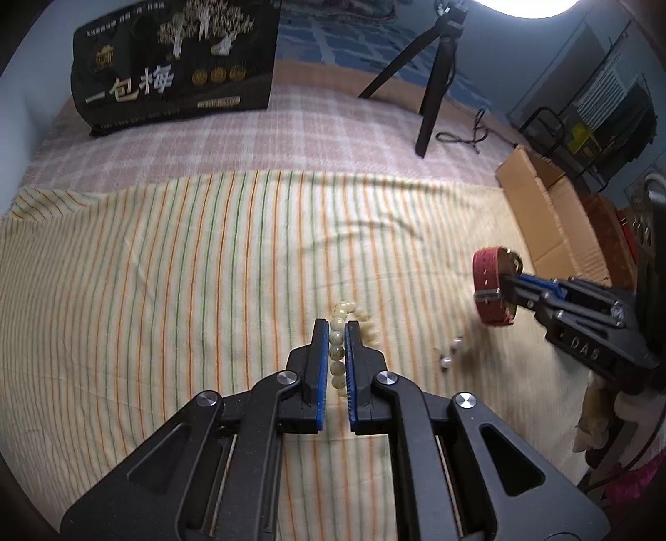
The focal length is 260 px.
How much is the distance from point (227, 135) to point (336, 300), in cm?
18.8
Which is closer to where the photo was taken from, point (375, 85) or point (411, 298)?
point (411, 298)
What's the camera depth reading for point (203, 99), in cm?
20.2
